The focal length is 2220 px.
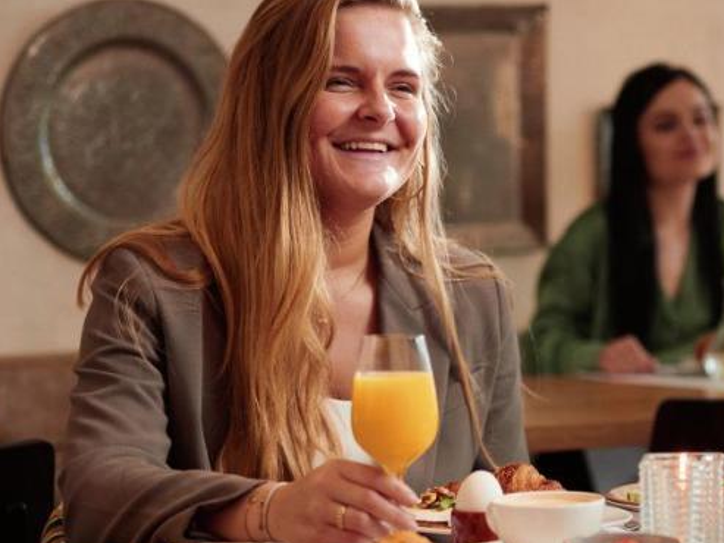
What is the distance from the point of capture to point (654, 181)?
592 centimetres

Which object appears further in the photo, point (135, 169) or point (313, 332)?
point (135, 169)

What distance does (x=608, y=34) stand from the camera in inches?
248

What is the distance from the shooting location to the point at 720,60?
21.3ft

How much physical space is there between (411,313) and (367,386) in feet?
1.91

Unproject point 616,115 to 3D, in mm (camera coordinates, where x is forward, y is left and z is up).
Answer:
(5942, -677, 416)

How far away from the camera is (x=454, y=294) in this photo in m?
2.76

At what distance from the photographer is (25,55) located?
548 cm

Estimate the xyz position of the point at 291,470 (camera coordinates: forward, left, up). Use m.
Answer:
(2.50, 0.08, -0.22)

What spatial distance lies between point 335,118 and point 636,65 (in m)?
3.87

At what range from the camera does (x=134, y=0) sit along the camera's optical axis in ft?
18.4

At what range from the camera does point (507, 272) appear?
6.22m

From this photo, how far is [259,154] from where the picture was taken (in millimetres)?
2599

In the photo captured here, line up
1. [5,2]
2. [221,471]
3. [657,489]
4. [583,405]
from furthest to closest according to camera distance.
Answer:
[5,2] → [583,405] → [221,471] → [657,489]

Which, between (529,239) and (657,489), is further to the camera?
(529,239)

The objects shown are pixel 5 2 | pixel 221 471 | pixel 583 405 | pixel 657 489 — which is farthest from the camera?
pixel 5 2

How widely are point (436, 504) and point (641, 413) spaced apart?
1945 mm

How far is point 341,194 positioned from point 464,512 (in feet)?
2.15

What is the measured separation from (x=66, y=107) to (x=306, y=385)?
315 centimetres

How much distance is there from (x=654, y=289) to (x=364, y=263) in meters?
3.18

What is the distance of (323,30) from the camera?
2589mm

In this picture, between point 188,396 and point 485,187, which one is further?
point 485,187

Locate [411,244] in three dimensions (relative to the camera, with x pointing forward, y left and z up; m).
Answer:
(2.74, -0.06, 0.03)
